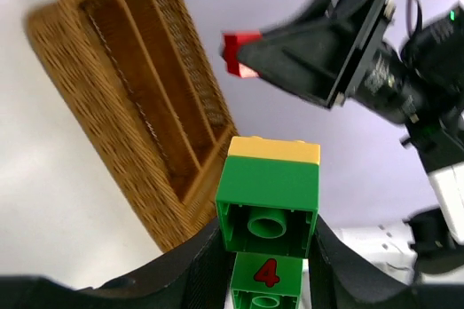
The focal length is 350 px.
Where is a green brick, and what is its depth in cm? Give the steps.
Position in the image: (267, 200)
Opposite edges: (216, 202), (317, 211)
Apparent size = √((317 − 216)² + (211 − 202)²) = 101 px
Actual size ≈ 3.0 cm
Distance from the camera = focal length × actual size ÷ apparent size = 350 × 3.0 ÷ 101 = 10.4 cm
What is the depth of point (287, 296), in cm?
16.1
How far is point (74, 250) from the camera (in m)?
0.351
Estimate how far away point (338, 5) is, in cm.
27.5
